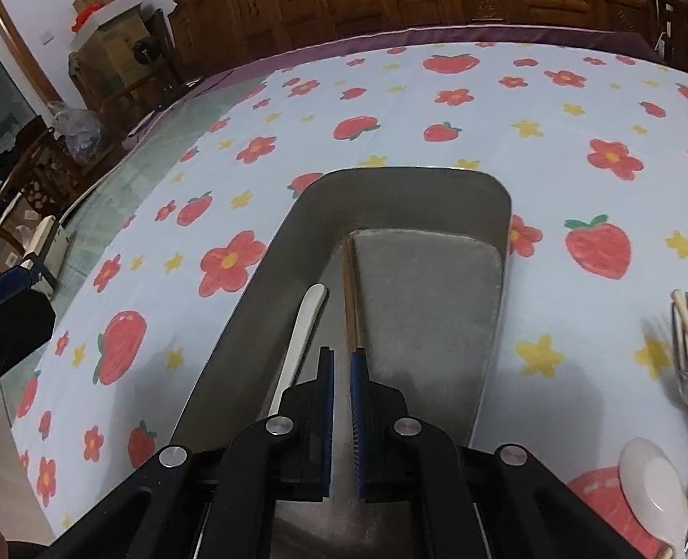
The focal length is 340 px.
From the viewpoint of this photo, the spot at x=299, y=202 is 20.3 cm away.
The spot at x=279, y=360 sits 19.9 cm from the camera.
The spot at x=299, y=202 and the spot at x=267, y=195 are 13.3 cm apart.
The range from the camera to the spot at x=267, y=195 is 32.2 cm.
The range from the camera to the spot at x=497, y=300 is 18.2 cm.
